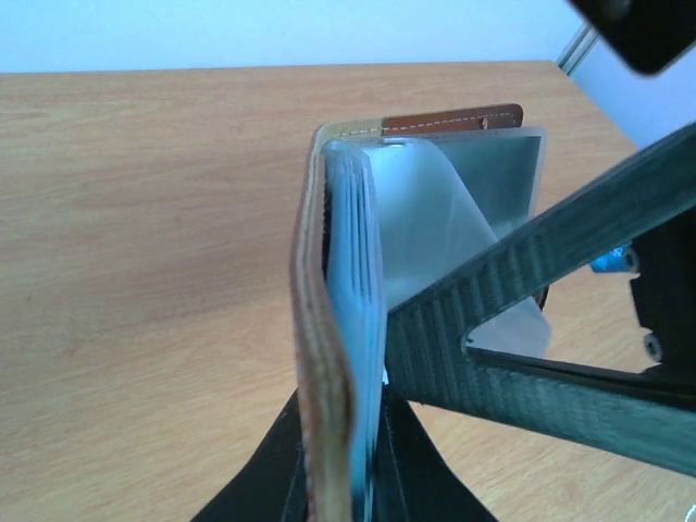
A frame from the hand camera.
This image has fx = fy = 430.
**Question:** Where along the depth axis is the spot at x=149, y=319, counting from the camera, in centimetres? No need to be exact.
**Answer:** About 33 cm

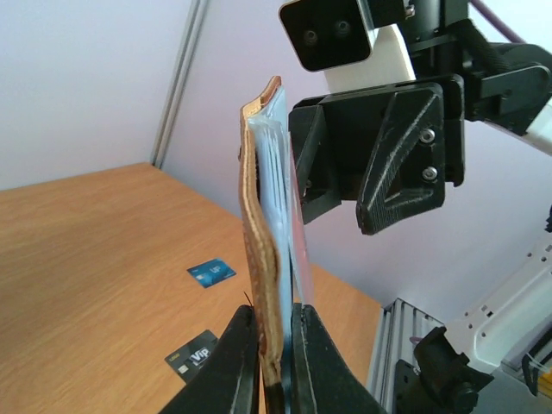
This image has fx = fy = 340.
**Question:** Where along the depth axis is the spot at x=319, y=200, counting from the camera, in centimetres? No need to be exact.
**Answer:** About 20 cm

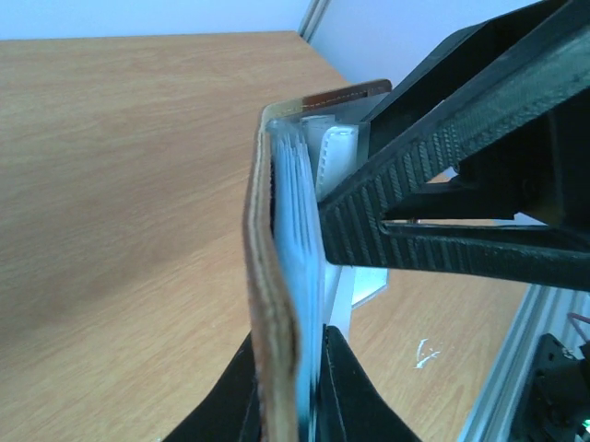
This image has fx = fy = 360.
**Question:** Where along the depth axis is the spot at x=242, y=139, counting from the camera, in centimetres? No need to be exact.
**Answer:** About 52 cm

